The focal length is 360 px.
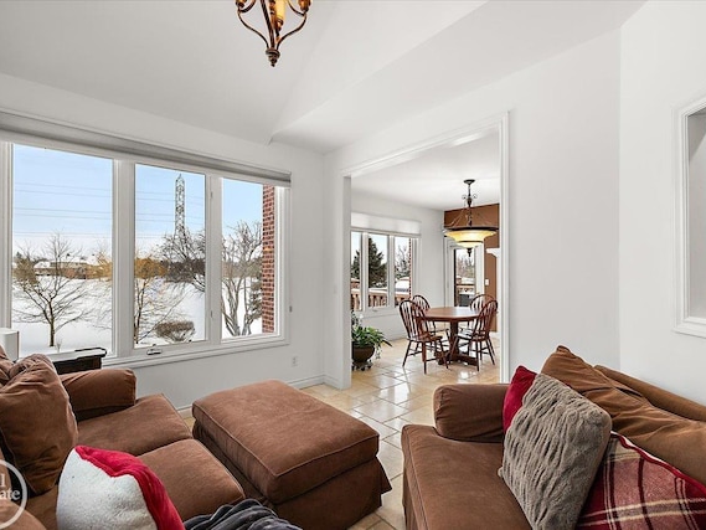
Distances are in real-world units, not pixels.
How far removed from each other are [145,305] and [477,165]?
13.3 feet

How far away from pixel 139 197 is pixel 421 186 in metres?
4.09

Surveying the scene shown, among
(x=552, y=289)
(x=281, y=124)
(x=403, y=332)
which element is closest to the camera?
(x=552, y=289)

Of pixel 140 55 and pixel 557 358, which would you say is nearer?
pixel 557 358

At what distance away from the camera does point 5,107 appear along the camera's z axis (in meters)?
2.45

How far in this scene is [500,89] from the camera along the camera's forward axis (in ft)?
8.43

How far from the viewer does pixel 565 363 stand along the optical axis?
5.38 ft

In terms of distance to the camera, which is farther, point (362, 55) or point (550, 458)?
point (362, 55)

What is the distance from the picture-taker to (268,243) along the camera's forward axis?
3.93 metres

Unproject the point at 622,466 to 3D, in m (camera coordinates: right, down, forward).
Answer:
(0.77, 0.58, 1.04)

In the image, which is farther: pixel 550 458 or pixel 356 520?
pixel 356 520

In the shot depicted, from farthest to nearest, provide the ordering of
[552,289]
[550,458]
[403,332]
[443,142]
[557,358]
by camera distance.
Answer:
[403,332] → [443,142] → [552,289] → [557,358] → [550,458]

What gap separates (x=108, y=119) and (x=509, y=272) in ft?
10.6

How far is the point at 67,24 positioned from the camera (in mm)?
2376

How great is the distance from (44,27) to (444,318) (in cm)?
464

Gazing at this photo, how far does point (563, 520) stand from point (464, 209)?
7064mm

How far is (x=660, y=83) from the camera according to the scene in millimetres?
1749

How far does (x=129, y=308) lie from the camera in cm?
301

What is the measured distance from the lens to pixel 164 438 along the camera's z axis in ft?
5.96

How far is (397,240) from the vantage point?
293 inches

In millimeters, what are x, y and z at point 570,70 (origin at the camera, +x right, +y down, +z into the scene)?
(1319, -1183, 2215)

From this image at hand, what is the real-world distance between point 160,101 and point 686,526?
3.75 metres

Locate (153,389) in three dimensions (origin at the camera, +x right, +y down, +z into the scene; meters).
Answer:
(-1.70, 1.06, 3.10)
